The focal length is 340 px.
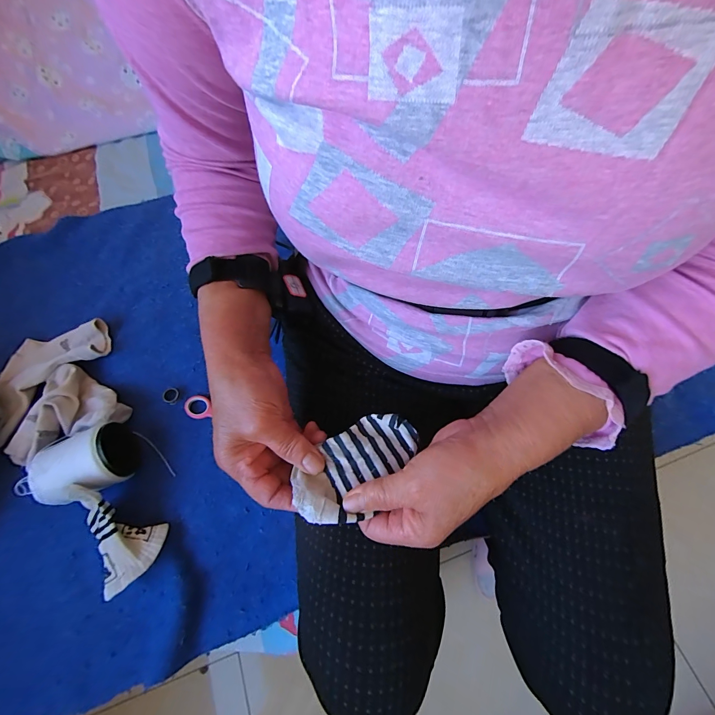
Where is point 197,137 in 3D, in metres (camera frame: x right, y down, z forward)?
(-0.128, -0.176, 0.271)

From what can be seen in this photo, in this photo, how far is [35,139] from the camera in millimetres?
687

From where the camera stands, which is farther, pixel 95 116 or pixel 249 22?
pixel 95 116

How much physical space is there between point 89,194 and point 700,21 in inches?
33.46

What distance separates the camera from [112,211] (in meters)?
0.614

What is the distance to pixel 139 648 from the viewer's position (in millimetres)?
382

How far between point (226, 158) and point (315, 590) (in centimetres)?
36.9

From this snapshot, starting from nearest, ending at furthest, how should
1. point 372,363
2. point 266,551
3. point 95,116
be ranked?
point 372,363 → point 266,551 → point 95,116

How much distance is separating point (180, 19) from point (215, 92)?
0.049 meters

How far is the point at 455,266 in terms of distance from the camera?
0.207m

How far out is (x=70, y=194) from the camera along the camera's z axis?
0.653 metres

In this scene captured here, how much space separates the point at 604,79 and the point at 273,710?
297.5cm

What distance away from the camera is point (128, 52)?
217 millimetres

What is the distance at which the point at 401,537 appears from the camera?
0.234 m

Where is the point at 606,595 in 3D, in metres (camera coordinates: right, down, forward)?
(0.203, 0.194, 0.276)

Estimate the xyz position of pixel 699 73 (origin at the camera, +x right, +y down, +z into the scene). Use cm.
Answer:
(12.6, -10.5, 12.5)

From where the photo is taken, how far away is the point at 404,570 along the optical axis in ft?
0.921

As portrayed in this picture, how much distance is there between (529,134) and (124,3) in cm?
22.3

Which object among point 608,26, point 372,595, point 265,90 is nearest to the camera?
point 608,26

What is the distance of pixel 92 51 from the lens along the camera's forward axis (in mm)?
688

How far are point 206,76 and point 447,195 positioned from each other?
0.176 m

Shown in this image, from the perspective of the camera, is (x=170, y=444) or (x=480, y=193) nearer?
(x=480, y=193)

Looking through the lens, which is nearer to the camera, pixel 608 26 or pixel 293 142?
pixel 608 26
